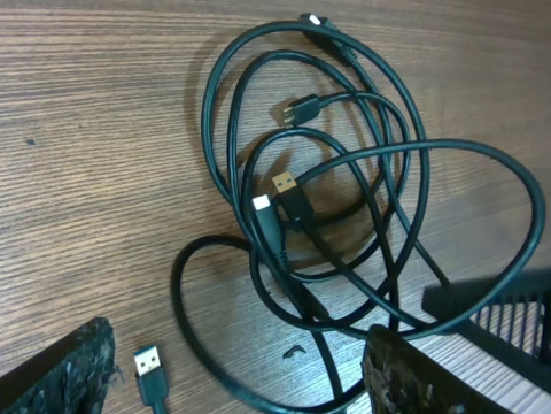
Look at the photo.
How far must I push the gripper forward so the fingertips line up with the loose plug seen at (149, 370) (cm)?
roughly 7.2 centimetres
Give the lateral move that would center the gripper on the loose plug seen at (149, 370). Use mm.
51 millimetres left
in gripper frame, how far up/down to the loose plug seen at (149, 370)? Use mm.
97 millimetres down
